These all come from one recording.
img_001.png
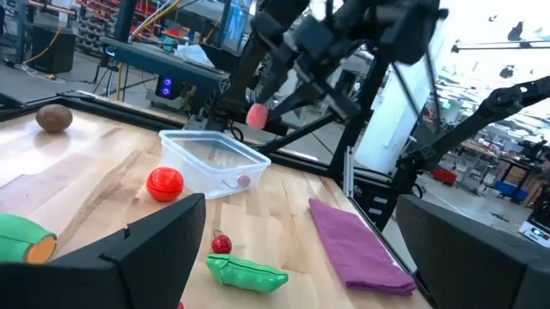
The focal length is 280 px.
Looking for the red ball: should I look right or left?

left

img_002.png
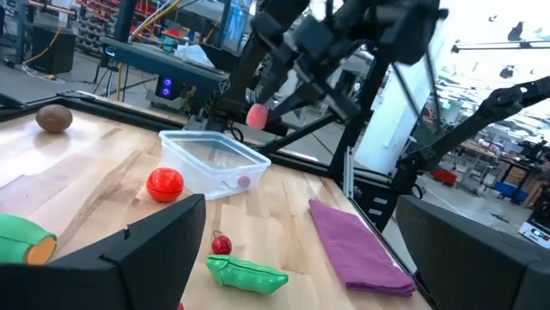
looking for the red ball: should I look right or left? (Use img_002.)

left

